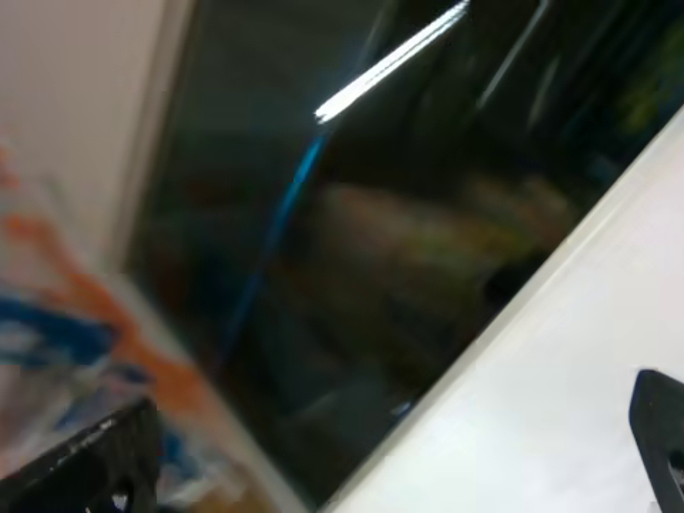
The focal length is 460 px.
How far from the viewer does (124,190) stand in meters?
1.712

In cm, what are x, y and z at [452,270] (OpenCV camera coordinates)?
(34.4, 4.2, 140.9)

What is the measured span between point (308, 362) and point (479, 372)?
4.222 feet

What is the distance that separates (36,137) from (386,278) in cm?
139.9

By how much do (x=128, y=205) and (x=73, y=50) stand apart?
0.529m

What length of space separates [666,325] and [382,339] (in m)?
1.191

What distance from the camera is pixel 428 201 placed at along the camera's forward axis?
148.6 centimetres

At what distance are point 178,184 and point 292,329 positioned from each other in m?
0.730

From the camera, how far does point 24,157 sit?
1854mm

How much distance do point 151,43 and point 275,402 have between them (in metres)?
1.435

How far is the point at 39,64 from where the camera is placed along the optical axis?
1653 millimetres

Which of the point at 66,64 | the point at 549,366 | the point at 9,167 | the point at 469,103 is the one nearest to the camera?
the point at 549,366

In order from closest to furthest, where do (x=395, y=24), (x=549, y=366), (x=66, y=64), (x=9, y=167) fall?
(x=549, y=366), (x=395, y=24), (x=66, y=64), (x=9, y=167)

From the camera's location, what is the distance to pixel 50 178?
184.8 cm

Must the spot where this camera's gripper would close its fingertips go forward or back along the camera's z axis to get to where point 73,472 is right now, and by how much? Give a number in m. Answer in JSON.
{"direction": "back", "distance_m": 0.025}

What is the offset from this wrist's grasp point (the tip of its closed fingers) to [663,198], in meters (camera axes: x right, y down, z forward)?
(0.365, -0.102, 0.409)

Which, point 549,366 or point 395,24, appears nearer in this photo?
point 549,366

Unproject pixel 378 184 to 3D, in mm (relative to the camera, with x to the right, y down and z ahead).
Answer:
(132, -255, 1634)

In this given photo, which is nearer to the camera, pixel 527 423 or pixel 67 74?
pixel 527 423

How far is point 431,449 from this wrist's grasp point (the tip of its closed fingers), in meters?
0.762

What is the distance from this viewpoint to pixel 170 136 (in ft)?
5.636

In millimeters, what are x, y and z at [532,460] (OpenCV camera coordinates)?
(283, 304, 663)

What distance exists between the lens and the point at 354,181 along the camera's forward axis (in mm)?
1699

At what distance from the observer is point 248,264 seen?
200.9 cm

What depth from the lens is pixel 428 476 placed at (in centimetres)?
79.6

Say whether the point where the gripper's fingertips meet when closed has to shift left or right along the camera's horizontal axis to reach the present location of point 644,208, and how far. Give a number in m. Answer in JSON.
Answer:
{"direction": "right", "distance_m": 0.352}

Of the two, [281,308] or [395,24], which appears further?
[281,308]
